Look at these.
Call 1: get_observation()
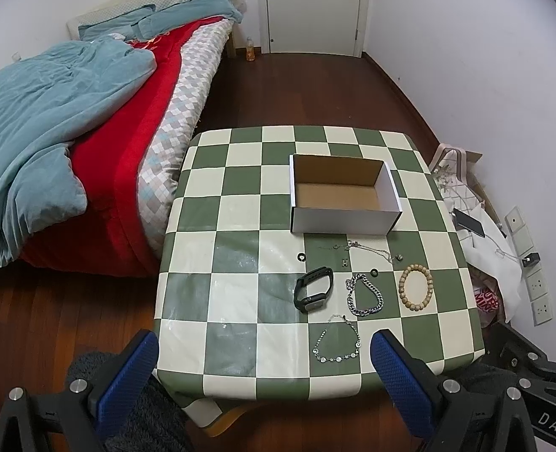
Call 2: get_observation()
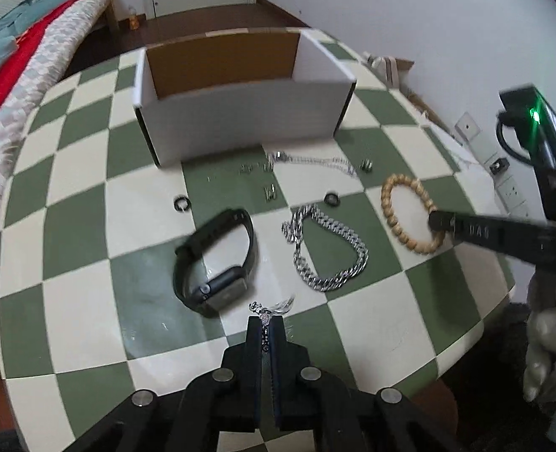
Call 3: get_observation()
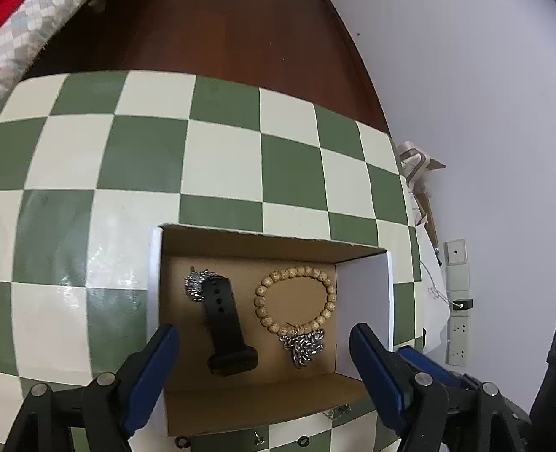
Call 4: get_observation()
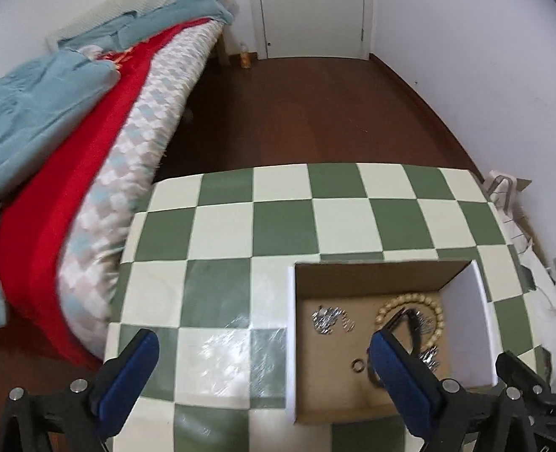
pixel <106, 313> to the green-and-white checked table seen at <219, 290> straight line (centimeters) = 16
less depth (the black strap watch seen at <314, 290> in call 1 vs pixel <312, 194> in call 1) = black strap watch seen at <314, 290> in call 1
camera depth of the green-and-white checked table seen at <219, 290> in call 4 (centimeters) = 26
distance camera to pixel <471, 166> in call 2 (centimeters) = 59
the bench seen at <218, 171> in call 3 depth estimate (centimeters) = 22
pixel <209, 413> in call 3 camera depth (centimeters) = 13
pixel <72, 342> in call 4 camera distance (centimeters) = 26
